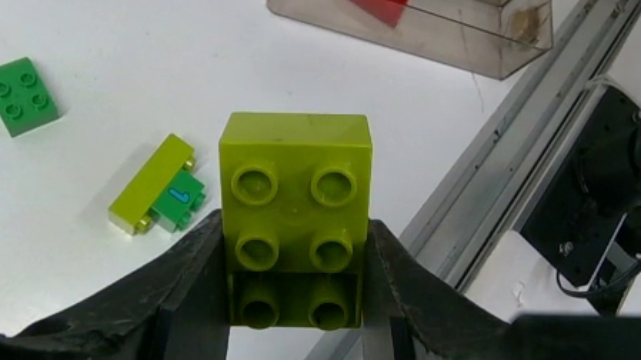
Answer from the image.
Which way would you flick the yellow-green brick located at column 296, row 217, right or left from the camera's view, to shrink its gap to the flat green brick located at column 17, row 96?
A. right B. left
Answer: B
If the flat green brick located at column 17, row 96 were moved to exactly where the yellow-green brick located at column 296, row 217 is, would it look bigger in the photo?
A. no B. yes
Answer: B
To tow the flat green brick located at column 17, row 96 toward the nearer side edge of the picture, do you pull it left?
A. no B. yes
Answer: B
